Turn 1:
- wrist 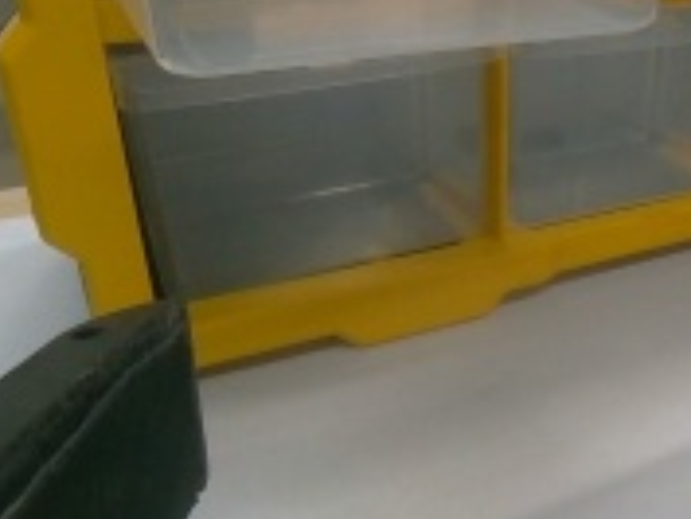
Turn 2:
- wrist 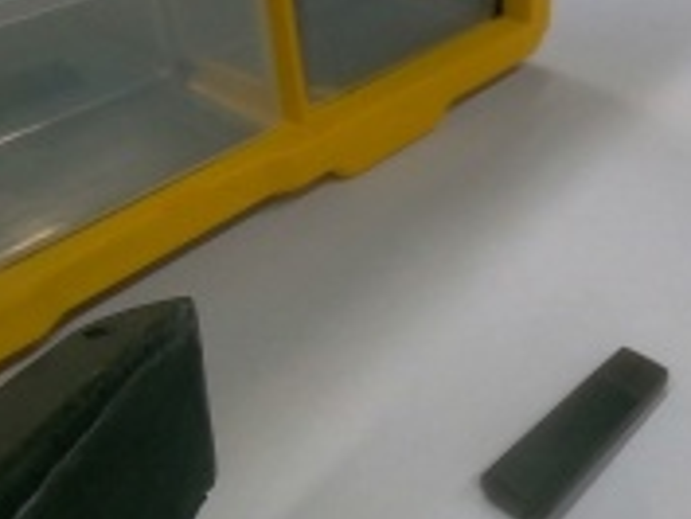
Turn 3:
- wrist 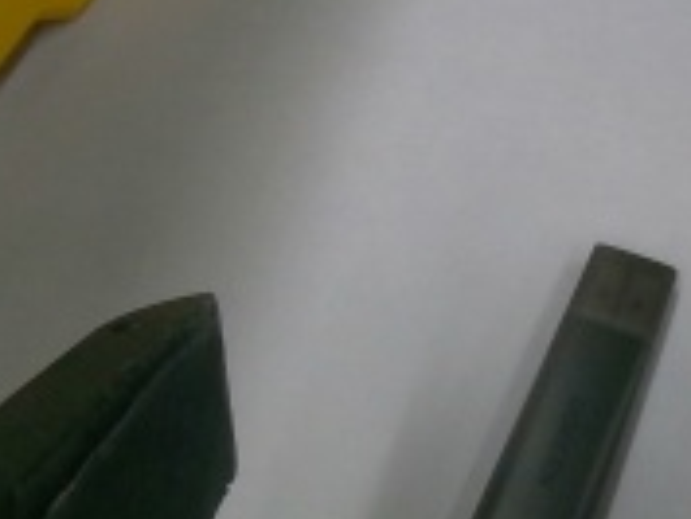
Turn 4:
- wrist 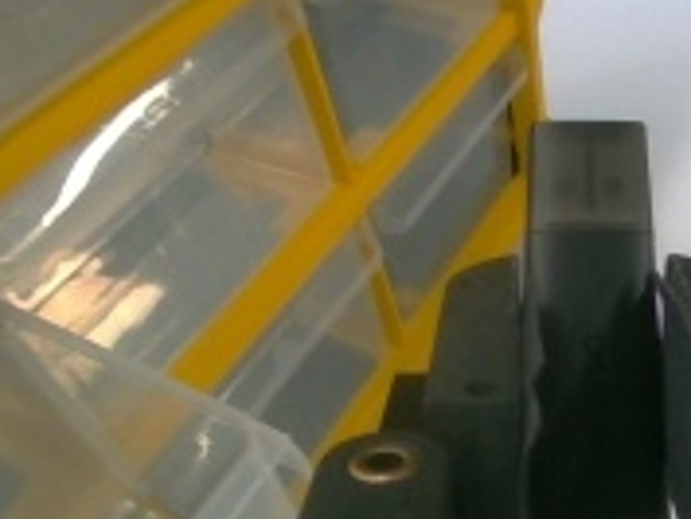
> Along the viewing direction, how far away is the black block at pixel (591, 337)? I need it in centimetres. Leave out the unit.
9.0
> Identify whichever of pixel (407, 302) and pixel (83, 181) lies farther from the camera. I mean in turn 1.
pixel (407, 302)
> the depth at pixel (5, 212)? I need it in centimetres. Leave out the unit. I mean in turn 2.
25.0
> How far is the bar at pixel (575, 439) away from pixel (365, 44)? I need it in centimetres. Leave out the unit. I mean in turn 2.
17.2
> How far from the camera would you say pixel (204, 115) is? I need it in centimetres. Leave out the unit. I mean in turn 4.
23.8
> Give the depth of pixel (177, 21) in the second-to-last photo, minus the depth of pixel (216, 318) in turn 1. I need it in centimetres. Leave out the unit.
-7.7
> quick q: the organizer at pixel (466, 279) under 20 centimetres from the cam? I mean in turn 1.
No
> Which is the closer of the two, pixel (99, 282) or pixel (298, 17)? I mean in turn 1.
pixel (298, 17)
